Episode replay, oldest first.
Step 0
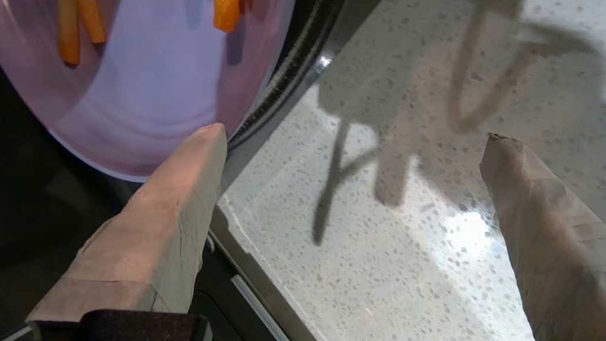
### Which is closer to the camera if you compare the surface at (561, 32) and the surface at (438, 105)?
The surface at (561, 32)

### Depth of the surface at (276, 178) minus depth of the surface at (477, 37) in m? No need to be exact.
0.09 m

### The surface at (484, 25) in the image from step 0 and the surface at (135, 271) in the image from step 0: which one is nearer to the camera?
The surface at (135, 271) in the image from step 0

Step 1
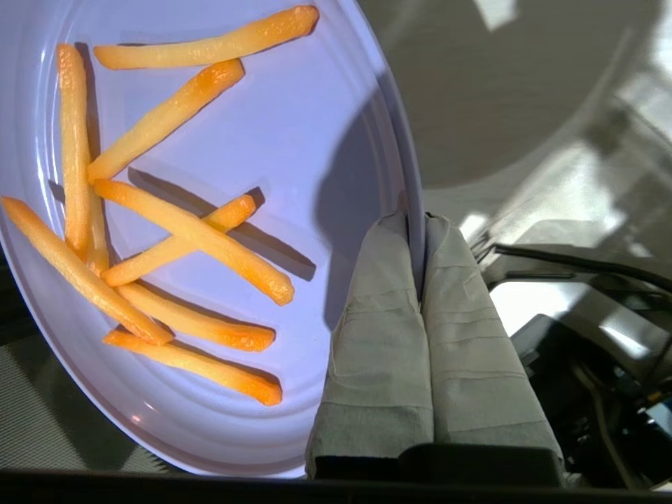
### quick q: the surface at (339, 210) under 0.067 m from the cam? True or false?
False

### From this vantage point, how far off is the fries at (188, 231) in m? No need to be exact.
0.17 m

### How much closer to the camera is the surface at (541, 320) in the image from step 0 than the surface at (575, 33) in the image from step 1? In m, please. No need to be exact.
0.11 m

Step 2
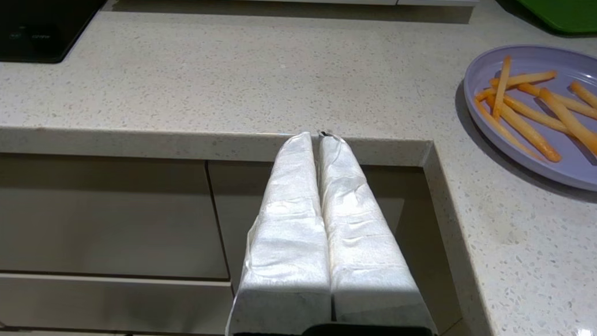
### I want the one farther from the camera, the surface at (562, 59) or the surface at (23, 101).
The surface at (562, 59)

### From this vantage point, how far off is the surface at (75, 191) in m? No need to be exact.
0.43 m

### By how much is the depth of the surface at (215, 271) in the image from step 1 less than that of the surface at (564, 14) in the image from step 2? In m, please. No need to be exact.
0.32 m

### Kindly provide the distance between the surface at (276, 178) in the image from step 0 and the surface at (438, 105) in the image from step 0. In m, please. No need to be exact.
0.11 m

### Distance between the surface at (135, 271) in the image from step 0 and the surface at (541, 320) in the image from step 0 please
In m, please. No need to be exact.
0.09 m

